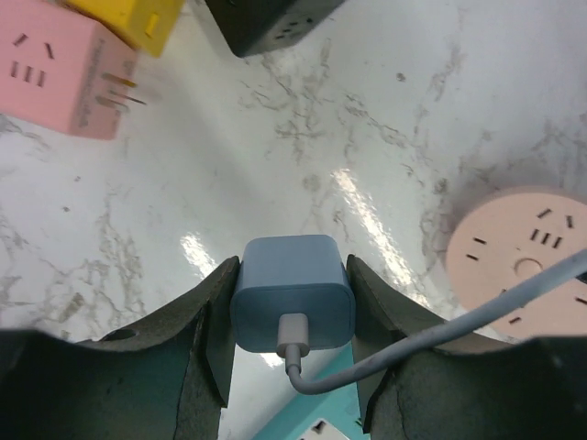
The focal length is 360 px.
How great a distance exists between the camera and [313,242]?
0.15m

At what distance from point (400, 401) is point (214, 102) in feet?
0.72

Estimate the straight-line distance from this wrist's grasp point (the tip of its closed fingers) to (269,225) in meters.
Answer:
0.11

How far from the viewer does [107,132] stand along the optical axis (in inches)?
8.95

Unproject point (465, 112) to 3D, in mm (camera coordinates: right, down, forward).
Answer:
(121, -79, 259)

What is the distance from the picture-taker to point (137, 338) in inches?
2.74

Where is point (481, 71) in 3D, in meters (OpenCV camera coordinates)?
(0.131, -0.107, 0.256)

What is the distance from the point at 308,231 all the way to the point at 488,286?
0.427ft

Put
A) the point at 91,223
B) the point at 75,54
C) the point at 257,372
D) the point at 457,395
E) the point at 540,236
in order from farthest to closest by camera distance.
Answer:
the point at 257,372 → the point at 91,223 → the point at 540,236 → the point at 75,54 → the point at 457,395

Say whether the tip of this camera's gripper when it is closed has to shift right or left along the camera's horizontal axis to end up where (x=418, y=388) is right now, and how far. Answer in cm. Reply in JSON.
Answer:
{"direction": "right", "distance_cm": 2.2}

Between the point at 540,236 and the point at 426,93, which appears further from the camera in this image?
the point at 426,93

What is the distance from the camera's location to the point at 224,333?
107 millimetres

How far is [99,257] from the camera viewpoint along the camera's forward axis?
9.91 inches

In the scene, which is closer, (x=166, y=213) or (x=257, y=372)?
(x=166, y=213)

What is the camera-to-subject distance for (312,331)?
0.402 ft

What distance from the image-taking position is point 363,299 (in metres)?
0.11

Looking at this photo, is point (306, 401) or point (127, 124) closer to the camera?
point (127, 124)

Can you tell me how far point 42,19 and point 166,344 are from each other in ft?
0.62

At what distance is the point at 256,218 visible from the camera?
0.26 metres

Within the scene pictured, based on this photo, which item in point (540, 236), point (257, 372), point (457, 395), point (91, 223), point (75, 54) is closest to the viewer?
point (457, 395)

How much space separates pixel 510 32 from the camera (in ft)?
0.83

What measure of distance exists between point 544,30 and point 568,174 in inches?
4.22

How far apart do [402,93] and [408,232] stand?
0.331 ft

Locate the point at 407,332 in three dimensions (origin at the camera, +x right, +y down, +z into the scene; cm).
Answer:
(2.3, 2.3, 7.5)

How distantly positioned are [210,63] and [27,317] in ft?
0.72

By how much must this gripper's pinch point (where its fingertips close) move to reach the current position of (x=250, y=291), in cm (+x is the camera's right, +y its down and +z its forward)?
(-1.4, 0.5, -3.1)

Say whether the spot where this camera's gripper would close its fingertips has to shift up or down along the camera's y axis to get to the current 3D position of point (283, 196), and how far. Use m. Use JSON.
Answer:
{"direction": "up", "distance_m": 0.036}
